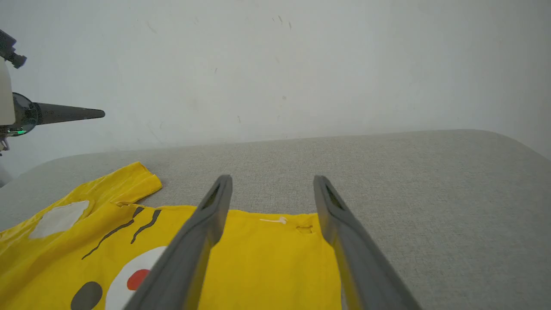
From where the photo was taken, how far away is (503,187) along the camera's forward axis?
25.4cm

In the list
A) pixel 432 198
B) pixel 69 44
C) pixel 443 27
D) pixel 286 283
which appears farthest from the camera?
pixel 69 44

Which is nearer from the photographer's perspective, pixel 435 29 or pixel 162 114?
pixel 435 29

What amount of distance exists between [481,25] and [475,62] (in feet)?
0.228

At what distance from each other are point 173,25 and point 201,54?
0.251 ft

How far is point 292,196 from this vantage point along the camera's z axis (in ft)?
0.890

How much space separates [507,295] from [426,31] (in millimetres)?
466

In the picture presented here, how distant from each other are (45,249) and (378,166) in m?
0.432

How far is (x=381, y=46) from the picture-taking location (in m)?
0.432

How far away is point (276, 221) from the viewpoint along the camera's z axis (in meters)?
0.235

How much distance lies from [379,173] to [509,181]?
0.543 ft

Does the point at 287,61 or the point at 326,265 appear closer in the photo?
the point at 326,265

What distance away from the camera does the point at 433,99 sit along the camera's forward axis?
0.481 m

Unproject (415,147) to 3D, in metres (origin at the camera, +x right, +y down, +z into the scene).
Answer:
(0.231, -0.037, 0.347)

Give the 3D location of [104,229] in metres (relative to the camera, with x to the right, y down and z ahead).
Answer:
(-0.208, 0.072, 0.249)

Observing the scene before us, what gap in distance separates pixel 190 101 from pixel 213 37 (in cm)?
16.7

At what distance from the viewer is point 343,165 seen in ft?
1.055

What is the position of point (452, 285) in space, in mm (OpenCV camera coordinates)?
(150, 98, 172)

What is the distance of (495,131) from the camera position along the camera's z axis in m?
0.506

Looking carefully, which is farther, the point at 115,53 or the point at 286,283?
the point at 115,53

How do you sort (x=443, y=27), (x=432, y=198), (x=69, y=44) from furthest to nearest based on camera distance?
(x=69, y=44), (x=443, y=27), (x=432, y=198)

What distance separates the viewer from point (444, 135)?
37.9 cm

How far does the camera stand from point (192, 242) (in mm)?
69
